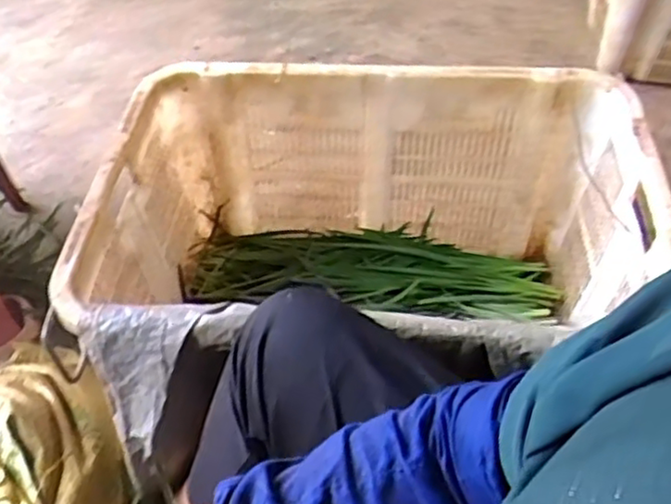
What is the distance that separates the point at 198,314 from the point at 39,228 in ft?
2.478

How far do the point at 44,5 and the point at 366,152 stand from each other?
133.0 cm

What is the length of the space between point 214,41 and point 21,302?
3.026 feet

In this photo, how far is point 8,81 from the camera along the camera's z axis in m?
1.585

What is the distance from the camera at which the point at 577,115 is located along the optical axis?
3.359 feet

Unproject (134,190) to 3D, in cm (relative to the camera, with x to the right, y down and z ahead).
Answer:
(-27.6, -8.5, 93.9)

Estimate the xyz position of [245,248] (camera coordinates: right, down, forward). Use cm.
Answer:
(-15.7, -0.6, 120.4)

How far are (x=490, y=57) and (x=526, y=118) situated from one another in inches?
33.05

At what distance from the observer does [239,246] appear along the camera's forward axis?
1204 mm

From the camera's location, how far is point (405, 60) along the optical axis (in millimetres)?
1744

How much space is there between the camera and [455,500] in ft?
1.418

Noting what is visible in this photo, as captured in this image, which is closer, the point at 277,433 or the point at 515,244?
the point at 277,433

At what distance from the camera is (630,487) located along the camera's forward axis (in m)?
0.268

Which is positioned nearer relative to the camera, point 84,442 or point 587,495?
point 587,495

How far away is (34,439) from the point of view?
2.516 ft

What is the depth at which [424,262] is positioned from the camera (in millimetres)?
1169

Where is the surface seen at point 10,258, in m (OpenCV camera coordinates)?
(-0.602, 0.013, 1.253)

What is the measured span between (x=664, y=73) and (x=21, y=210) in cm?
143.0

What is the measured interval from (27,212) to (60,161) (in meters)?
0.150

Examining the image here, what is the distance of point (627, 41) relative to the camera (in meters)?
1.537

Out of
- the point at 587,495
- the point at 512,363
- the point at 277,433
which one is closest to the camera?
the point at 587,495

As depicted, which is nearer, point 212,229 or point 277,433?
point 277,433

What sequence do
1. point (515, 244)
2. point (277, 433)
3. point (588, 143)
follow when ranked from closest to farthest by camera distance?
point (277, 433)
point (588, 143)
point (515, 244)
